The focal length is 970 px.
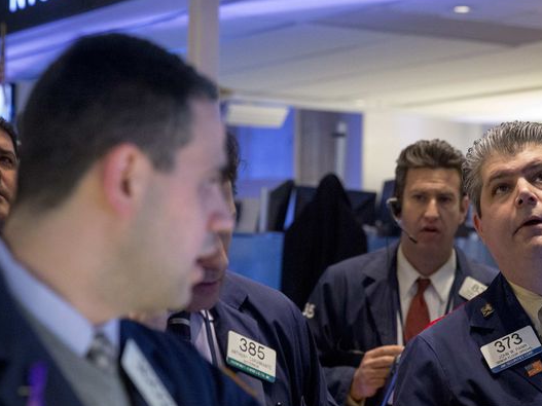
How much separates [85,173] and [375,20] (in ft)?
19.2

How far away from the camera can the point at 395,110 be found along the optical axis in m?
12.5

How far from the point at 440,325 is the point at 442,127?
11.3m

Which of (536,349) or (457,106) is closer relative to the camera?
(536,349)

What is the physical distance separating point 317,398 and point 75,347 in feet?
4.58

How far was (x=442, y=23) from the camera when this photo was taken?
699cm

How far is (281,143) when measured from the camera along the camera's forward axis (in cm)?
1277

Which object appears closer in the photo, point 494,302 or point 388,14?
point 494,302

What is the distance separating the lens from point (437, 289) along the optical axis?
394 centimetres

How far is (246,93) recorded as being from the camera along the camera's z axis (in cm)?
1124

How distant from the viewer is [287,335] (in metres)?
2.57

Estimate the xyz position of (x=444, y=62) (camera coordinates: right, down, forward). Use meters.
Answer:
(1.57, -1.28, 8.75)

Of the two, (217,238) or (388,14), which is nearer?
(217,238)

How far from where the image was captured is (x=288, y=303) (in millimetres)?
2666

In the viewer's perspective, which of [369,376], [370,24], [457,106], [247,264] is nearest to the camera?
[369,376]

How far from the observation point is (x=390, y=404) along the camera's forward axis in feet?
7.89

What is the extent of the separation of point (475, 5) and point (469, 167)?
13.3ft

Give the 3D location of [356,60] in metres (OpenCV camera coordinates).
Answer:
(0.77, -1.30, 8.81)

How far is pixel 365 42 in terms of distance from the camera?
26.0ft

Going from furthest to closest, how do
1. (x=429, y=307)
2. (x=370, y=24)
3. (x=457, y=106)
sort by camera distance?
(x=457, y=106)
(x=370, y=24)
(x=429, y=307)

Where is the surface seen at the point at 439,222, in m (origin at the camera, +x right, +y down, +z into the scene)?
(0.69, 0.08, 3.93)

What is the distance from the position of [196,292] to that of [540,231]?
815 mm

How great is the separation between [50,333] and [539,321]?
132cm
